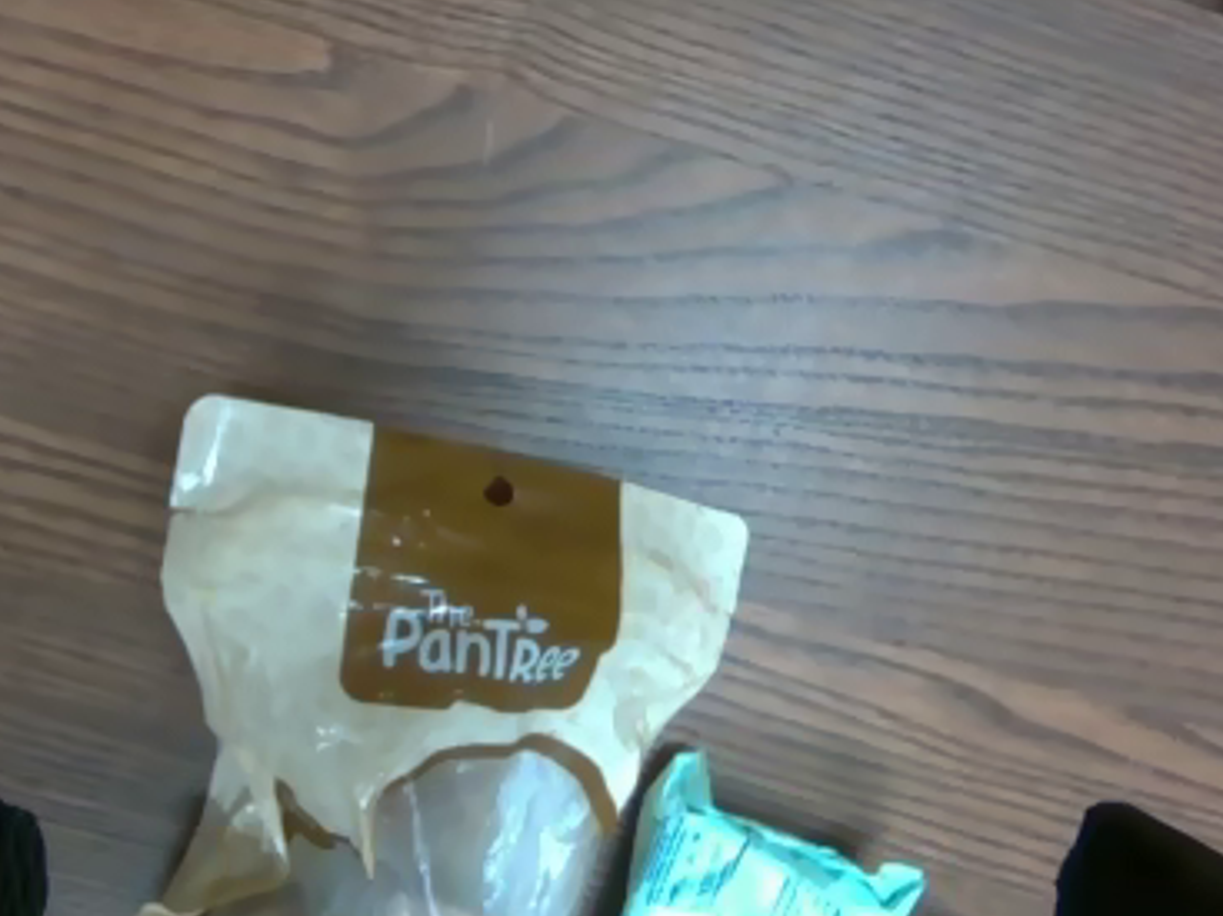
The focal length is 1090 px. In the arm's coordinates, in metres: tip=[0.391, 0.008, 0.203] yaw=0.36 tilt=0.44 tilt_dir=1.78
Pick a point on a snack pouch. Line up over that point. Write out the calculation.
Snack pouch: at (451, 604)
Where the gripper would land: (485, 601)
Error right in the image ≈ -0.008 m
Error up in the image ≈ 0.000 m
Image right, in the arm's axes = (cos(yaw), sin(yaw)) = (cos(0.36), sin(0.36)) = (0.936, 0.352)
Image up, in the arm's axes = (-sin(yaw), cos(yaw)) = (-0.352, 0.936)
Move = error right * image right + error up * image up = -0.008 * (0.936, 0.352) + 0.000 * (-0.352, 0.936) = (-0.007, -0.003) m
Goal = tip + move = (0.391, 0.008) + (-0.007, -0.003) = (0.384, 0.005) m
Length of the move = sqrt((-0.007)^2 + (-0.003)^2) = 0.008 m
Lined up before the move (within 0.02 m)? 0.008 < 0.02, so yes
